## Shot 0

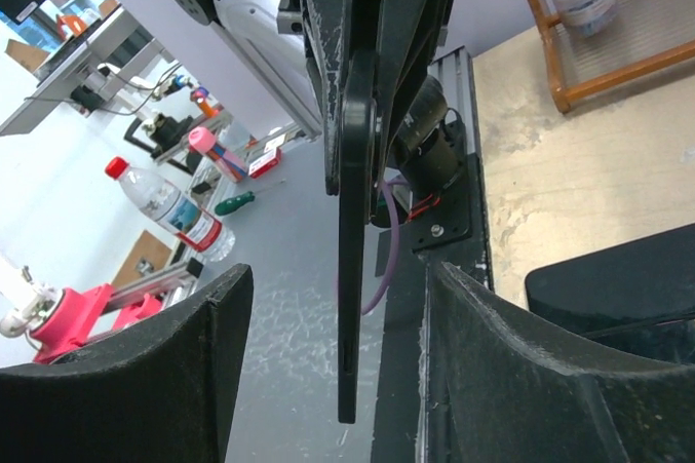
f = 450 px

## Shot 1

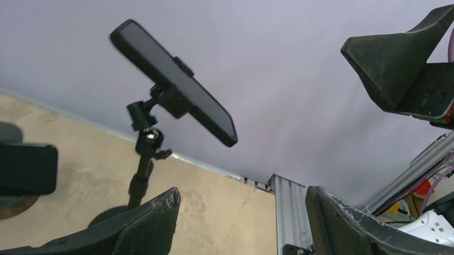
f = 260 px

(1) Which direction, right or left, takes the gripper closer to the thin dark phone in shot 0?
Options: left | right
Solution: right
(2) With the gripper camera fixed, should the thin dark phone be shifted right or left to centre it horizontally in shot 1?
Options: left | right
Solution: right
